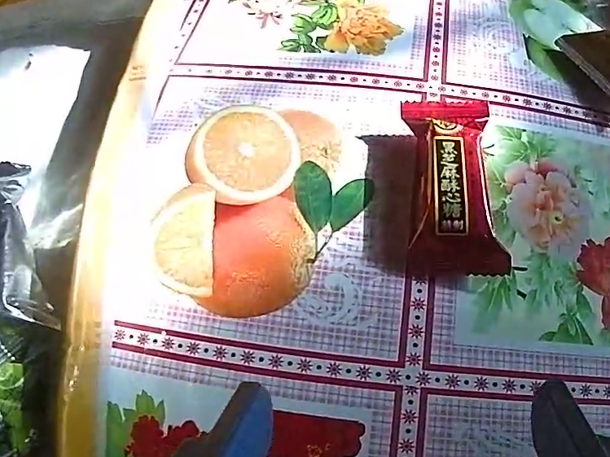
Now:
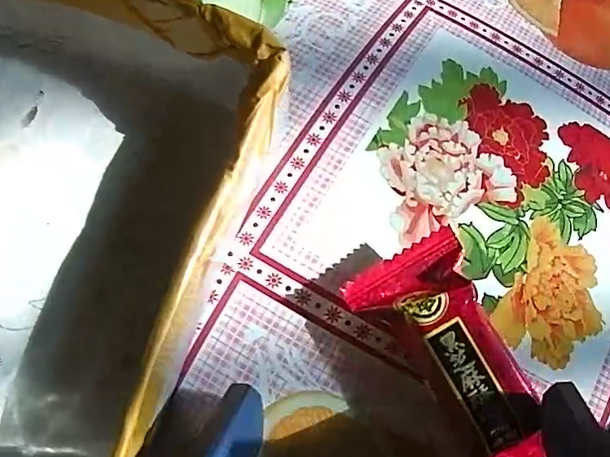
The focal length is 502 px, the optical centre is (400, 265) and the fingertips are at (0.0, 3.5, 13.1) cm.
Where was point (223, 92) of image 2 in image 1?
[141, 2]
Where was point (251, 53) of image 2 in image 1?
out of view
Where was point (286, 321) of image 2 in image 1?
[202, 82]
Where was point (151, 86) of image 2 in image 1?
[99, 24]
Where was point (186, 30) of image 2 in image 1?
out of view
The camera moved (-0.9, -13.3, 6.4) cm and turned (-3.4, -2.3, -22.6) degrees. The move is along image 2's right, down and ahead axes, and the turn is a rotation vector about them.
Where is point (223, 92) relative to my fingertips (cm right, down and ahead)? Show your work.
In image 1: (141, 2)
Lens distortion: too large to triangulate
Depth by eye: about 13.0 cm
Right of the camera: about -5.0 cm
Down from the camera: about -4.9 cm
From the fingertips = (right, down, depth) - fingertips = (-5.0, -4.9, 13.0) - (0.0, 3.5, 13.1) = (-5.0, -8.4, -0.1) cm
Is that point where the fingertips would close? no
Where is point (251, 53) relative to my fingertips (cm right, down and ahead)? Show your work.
In image 1: out of view, so can't triangulate
Depth by eye: about 11.5 cm
Right of the camera: about -3.8 cm
Down from the camera: about -5.4 cm
From the fingertips = (right, down, depth) - fingertips = (-3.8, -5.4, 11.5) - (0.0, 3.5, 13.1) = (-3.8, -8.9, -1.6) cm
Is that point where the fingertips would close? no
